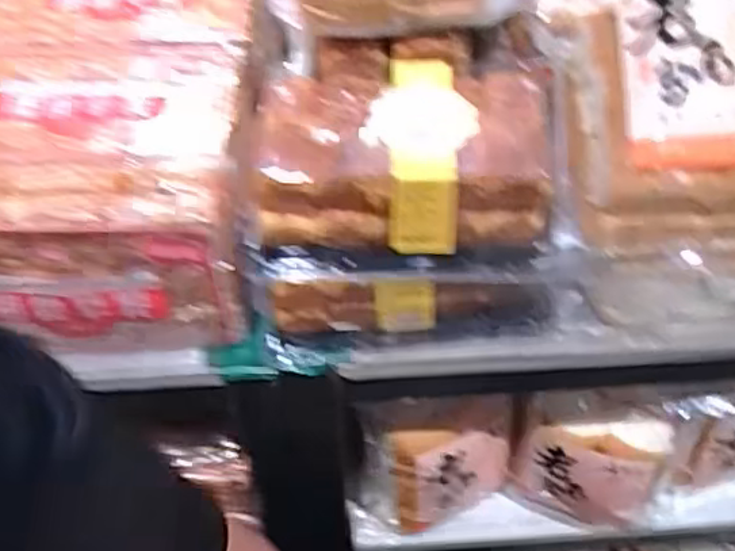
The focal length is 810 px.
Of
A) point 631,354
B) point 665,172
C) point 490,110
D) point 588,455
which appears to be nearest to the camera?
point 665,172

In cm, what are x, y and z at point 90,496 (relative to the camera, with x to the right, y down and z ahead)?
(-10.4, 8.2, 31.1)

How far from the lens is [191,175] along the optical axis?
1.760 feet

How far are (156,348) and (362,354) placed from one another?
0.492 ft

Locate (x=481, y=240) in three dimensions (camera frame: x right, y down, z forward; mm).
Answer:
(76, -24, 540)

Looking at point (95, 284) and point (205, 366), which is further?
point (205, 366)

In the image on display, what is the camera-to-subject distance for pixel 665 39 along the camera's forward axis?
0.492 metres

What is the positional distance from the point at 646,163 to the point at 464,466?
1.337 ft

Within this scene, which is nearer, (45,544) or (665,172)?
(45,544)

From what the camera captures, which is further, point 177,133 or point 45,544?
point 177,133

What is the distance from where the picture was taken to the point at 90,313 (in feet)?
1.872

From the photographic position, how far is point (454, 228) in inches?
20.58

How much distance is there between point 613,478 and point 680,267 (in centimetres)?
30.0

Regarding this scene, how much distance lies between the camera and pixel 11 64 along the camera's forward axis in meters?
0.644

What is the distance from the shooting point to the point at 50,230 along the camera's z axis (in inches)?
20.29

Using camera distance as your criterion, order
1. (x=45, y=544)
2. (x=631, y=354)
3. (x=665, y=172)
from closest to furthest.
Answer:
(x=45, y=544)
(x=665, y=172)
(x=631, y=354)

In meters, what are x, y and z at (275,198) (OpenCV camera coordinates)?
(-0.060, -0.051, 0.527)

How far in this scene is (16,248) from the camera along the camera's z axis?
0.530 m

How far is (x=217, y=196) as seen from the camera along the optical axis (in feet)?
1.724

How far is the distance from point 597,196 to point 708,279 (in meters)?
0.106

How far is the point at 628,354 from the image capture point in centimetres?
60.2

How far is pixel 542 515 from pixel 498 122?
52.9 centimetres

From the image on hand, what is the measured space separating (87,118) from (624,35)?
38.6 cm
